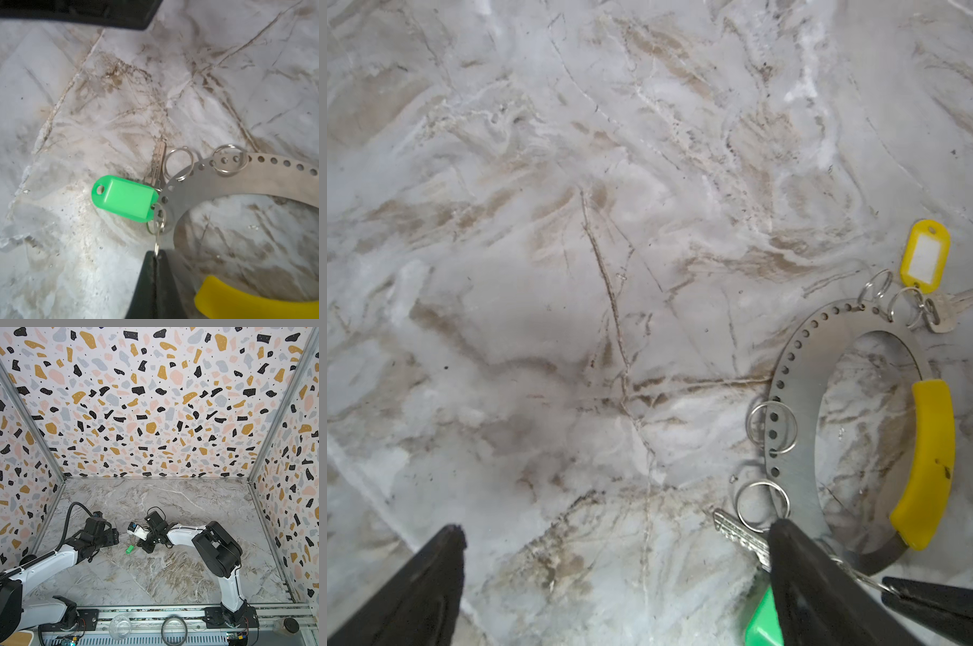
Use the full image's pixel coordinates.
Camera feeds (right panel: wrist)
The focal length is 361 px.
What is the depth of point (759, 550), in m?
0.169
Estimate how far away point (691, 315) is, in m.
0.187
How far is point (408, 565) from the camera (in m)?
0.077
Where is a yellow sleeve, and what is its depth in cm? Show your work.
Pixel: (931, 452)
Edges: (912, 549), (941, 380)
Size in the image = √((941 − 912)² + (549 − 380)²) = 171 px
Physical size ≈ 8.1 cm
Distance from the camera = focal length × physical size ÷ size in the image = 361 × 8.1 ÷ 171 = 17.1 cm
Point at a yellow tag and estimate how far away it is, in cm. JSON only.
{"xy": [925, 255], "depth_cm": 21.9}
